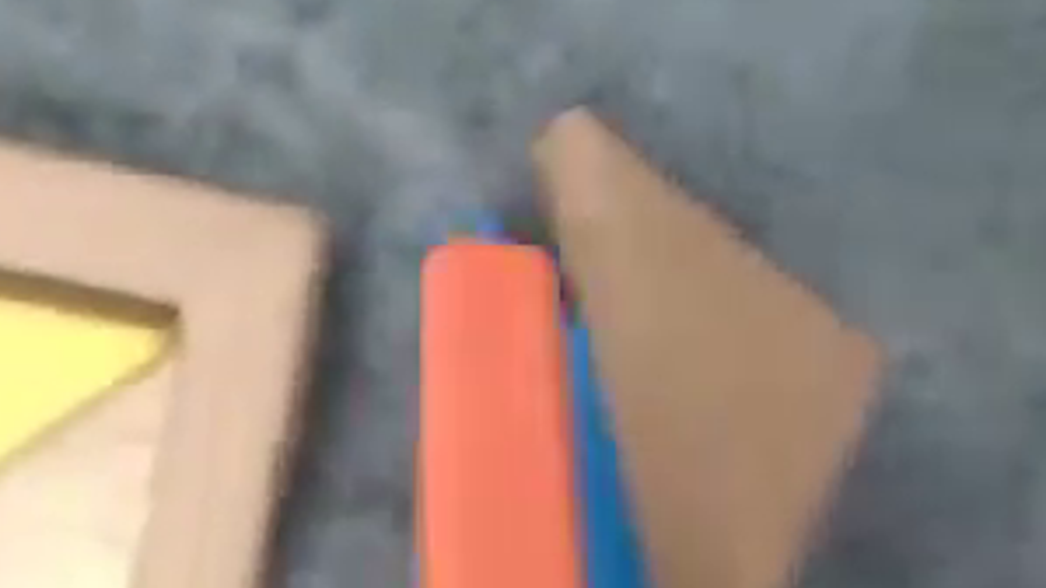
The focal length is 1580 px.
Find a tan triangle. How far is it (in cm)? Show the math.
Pixel: (732, 397)
Edges: (609, 415), (880, 347)
Apparent size = sqrt((880 - 609)^2 + (415 - 347)^2) = 279 px
Actual size: about 2.5 cm
Depth = focal length * actual size / apparent size = 1580 * 2.5 / 279 = 14.2 cm
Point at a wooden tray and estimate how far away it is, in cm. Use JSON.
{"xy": [229, 463], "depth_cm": 13.3}
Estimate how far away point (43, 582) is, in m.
0.14
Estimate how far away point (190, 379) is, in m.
0.13
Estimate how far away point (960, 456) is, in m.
0.14
